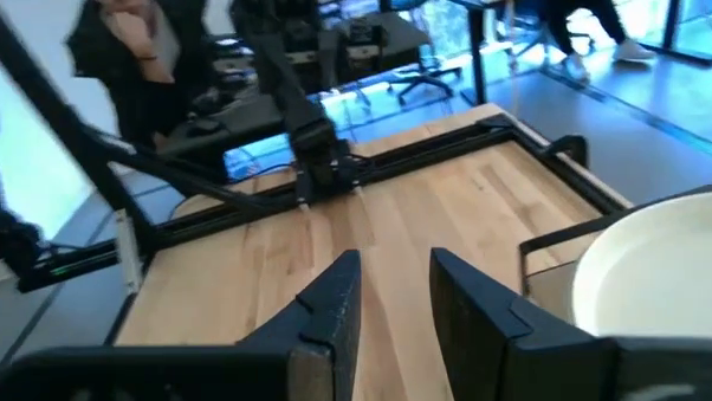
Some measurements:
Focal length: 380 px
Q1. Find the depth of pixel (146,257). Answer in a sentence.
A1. From the viewpoint of this photo, pixel (146,257) is 74.6 cm away.

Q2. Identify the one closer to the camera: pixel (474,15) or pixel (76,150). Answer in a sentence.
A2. For pixel (474,15) versus pixel (76,150), closer to the camera is pixel (76,150).

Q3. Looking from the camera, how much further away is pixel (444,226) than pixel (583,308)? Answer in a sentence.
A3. Measured from the camera, pixel (444,226) sits behind pixel (583,308) by 36.5 cm.

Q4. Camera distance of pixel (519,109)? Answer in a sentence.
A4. Measured from the camera, pixel (519,109) is 267.4 cm away.

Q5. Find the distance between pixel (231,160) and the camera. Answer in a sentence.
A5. Pixel (231,160) is at a depth of 102.0 cm.

